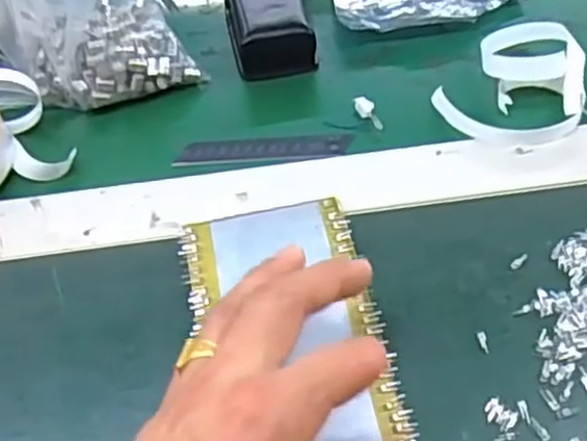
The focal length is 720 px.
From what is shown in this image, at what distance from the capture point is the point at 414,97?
1.412 ft

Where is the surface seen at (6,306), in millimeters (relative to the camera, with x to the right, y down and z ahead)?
(-142, 42, 358)

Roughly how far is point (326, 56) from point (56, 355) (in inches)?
9.72

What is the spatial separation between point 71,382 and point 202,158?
0.15 m

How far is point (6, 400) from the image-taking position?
1.069ft

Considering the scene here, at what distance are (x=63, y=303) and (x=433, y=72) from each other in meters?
0.25

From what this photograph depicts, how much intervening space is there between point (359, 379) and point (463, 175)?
18.2cm

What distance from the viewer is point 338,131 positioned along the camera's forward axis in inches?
16.53

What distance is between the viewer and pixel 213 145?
0.42 m

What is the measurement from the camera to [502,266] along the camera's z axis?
0.35 meters

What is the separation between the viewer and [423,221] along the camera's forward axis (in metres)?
0.37

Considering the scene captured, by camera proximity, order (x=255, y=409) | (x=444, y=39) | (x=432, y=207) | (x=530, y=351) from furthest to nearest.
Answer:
(x=444, y=39), (x=432, y=207), (x=530, y=351), (x=255, y=409)

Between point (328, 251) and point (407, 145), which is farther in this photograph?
point (407, 145)

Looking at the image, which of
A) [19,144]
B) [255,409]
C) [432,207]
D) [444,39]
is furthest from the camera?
[444,39]

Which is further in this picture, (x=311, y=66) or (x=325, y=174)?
(x=311, y=66)

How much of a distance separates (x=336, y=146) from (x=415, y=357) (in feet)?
0.46

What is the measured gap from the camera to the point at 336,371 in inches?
9.19

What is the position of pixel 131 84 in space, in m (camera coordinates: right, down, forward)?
(-0.097, -0.081, 0.434)

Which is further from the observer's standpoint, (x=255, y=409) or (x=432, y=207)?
(x=432, y=207)

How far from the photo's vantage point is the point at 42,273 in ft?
1.21

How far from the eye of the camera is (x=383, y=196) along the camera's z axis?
0.38m

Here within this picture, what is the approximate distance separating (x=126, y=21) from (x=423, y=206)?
0.21 m

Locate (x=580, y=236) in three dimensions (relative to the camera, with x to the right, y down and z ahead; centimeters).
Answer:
(14.4, 0.8, 36.3)
